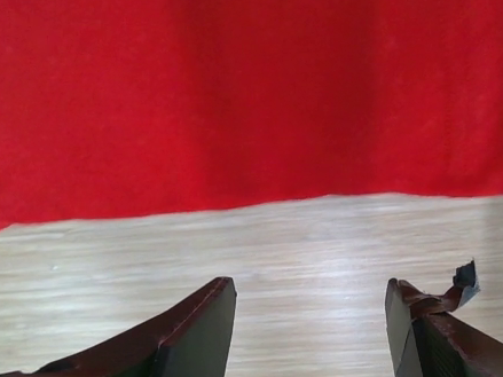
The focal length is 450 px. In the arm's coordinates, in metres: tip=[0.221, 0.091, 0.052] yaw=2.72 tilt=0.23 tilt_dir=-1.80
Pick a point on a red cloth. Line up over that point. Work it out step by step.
Red cloth: at (120, 88)
Spot straight below the gripper: (315, 215)
Error right in the image: about -0.066 m
Error up in the image: about 0.052 m
Image right, in the arm's axes = (cos(yaw), sin(yaw)) = (cos(2.72), sin(2.72)) = (-0.912, 0.409)
Image up, in the arm's axes = (-sin(yaw), cos(yaw)) = (-0.409, -0.912)
Move = error right * image right + error up * image up = -0.066 * (-0.912, 0.409) + 0.052 * (-0.409, -0.912) = (0.039, -0.074) m
Goal = tip + move = (0.221, 0.091) + (0.039, -0.074) = (0.260, 0.017) m
Distance to move = sqrt(0.039^2 + (-0.074)^2) = 0.084 m
Lined up to begin with (within 0.02 m)? 0.084 >= 0.02, so no
